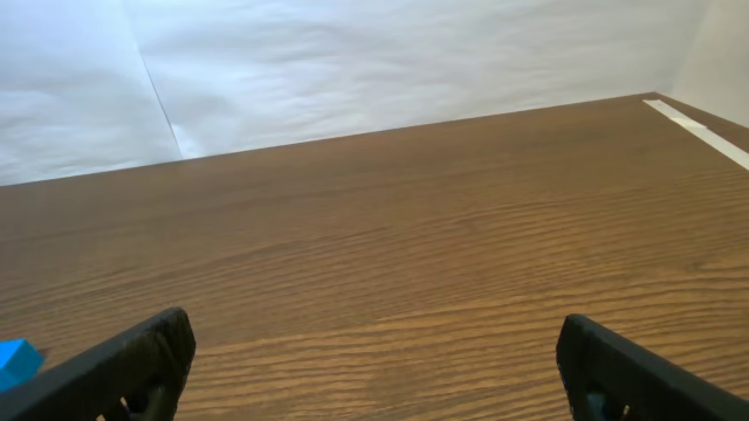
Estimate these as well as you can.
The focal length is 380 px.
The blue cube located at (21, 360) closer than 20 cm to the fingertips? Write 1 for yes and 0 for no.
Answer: 0
